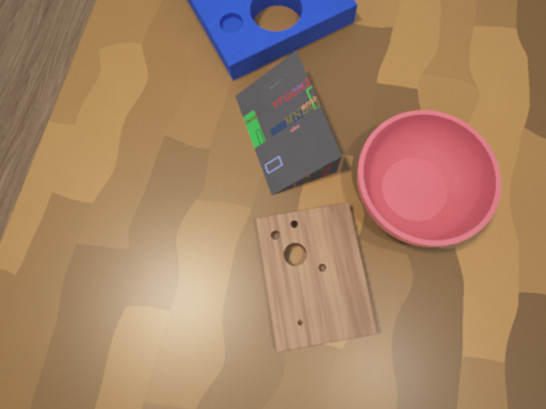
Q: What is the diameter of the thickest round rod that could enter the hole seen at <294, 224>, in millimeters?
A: 7 millimetres
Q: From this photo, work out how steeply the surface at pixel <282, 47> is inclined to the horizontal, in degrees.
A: 89°
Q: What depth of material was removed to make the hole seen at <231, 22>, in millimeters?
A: 7 millimetres
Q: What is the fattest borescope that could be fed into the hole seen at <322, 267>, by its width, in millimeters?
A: 6 millimetres
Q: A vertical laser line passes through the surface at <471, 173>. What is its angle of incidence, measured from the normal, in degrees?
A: 59°
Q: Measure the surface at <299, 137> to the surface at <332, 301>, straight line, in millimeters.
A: 138 millimetres
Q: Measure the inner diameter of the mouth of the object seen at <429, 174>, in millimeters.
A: 104 millimetres
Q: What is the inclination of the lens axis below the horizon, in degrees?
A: 77°
